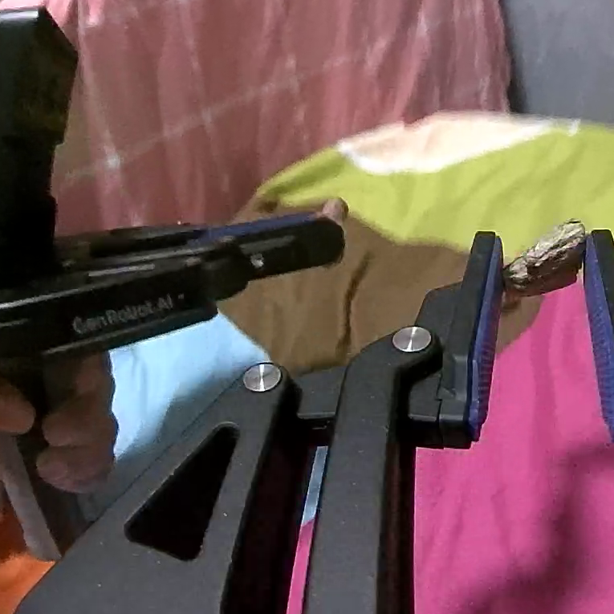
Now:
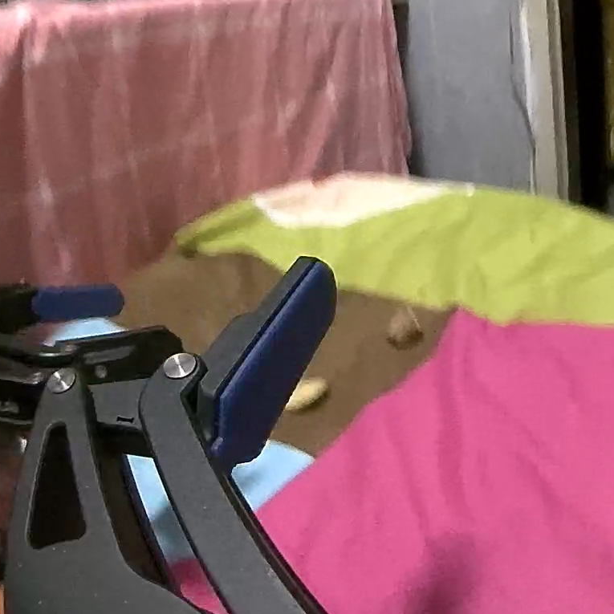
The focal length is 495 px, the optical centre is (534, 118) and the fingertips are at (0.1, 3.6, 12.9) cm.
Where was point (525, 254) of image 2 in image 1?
out of view
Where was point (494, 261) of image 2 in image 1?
[601, 211]
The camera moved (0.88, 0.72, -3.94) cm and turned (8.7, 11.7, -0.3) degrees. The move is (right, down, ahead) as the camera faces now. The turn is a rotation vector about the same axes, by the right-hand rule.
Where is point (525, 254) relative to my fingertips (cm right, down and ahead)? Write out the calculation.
In image 1: out of view, so can't triangulate
Depth by eye ≈ 36.4 cm
Right of the camera ≈ -0.7 cm
Down from the camera ≈ 10.3 cm
Offset = (right, down, depth) − fingertips = (-0.7, 10.3, 36.4) − (0.1, 3.6, 12.9) = (-0.8, 6.7, 23.5) cm
Between the fingers? no
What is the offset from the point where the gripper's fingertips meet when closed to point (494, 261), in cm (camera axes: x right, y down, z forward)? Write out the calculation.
In image 1: (601, 211)
Lens distortion: small
With the camera's turn undone = (601, 211) rotated by (-8.7, -11.7, 0.3) degrees = (499, 291)
Shift in y = 291 − 261 = 30 px
Pixels from centre = 291 − 118 = 173 px
Depth = (focal length × move down − pixels from centre × move ahead) / shift = (495 × 0.72 − 173 × (-3.94)) / 30 = (356.4 − (-681.62)) / 30 = 1038.02 / 30 = 34.6 cm
Right of the camera ≈ -2.9 cm
Down from the camera ≈ 10.4 cm
Offset = (right, down, depth) − fingertips = (-2.9, 10.4, 34.6) − (0.1, 3.6, 12.9) = (-3.0, 6.8, 21.7) cm
Between the fingers? no
